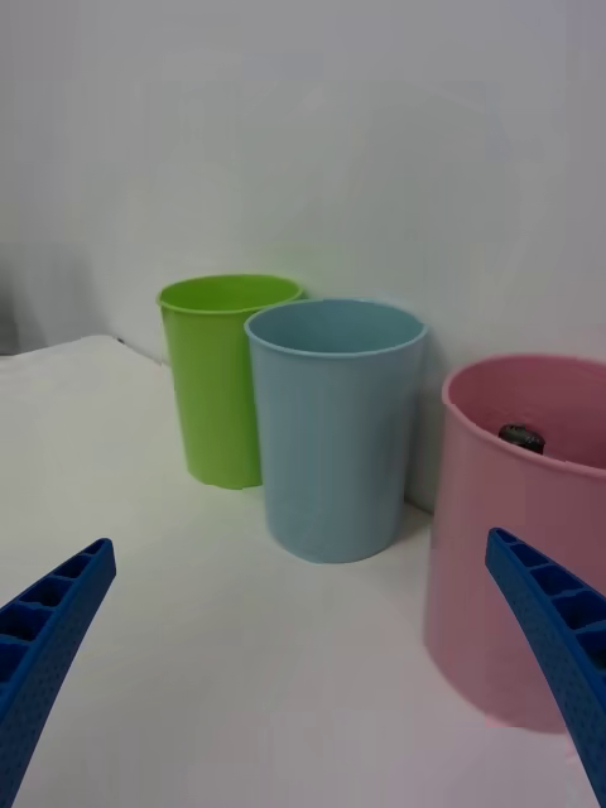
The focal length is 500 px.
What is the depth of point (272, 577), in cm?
47.1
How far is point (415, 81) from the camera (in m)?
0.413
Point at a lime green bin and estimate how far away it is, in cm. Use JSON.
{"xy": [207, 344], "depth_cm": 50.5}
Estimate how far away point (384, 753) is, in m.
0.331
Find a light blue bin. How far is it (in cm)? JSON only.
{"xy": [335, 405], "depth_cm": 40.6}
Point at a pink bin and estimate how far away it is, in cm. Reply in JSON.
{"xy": [562, 503], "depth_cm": 25.8}
